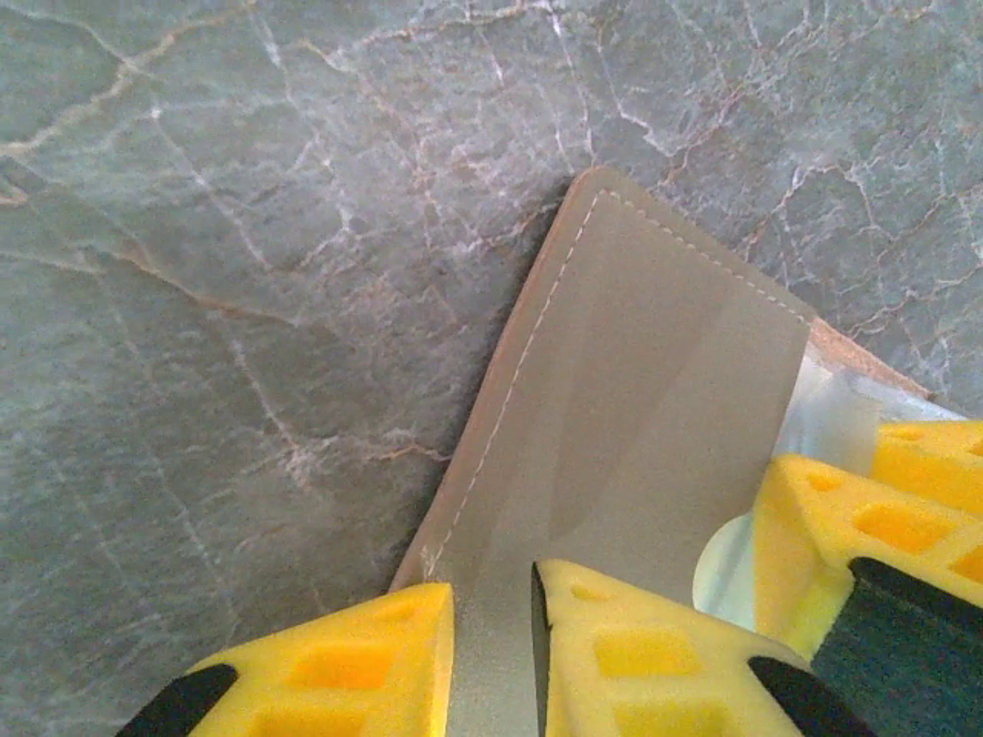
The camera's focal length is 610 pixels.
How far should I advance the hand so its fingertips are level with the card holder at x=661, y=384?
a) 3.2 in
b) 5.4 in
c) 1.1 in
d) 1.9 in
c
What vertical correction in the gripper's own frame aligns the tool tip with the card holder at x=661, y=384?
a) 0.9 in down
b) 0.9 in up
b
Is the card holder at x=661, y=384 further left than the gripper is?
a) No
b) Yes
a
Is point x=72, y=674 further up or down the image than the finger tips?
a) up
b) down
b
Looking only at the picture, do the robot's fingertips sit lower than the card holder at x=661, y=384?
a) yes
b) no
a
